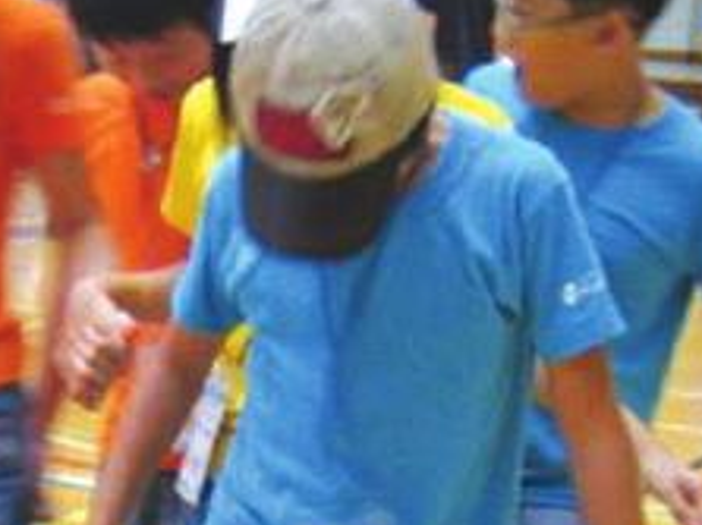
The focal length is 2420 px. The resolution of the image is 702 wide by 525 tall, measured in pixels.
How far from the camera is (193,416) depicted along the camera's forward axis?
303cm

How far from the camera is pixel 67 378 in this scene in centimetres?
312

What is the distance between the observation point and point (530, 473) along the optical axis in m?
3.03

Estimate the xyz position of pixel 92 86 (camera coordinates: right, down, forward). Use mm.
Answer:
(-354, -242, 3321)

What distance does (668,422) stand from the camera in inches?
371

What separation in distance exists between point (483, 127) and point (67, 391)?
3.01ft

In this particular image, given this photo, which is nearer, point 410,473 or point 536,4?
point 410,473

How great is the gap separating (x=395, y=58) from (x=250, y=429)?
45cm

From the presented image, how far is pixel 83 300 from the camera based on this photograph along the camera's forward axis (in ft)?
10.0

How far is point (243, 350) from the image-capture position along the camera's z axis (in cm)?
303

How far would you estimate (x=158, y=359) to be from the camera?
8.53ft

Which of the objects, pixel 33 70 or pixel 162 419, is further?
pixel 33 70

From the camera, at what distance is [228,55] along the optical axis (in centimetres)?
300

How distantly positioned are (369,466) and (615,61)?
775 mm

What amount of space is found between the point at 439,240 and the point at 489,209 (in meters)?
0.06

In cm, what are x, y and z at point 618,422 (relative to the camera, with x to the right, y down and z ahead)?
(27, 16, 244)

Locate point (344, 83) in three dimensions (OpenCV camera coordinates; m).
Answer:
(-0.01, -0.17, 2.25)

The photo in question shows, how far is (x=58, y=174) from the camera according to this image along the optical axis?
3.17 m

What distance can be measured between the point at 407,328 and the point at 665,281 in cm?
71

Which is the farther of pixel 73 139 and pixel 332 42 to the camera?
pixel 73 139

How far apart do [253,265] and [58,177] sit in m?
0.79
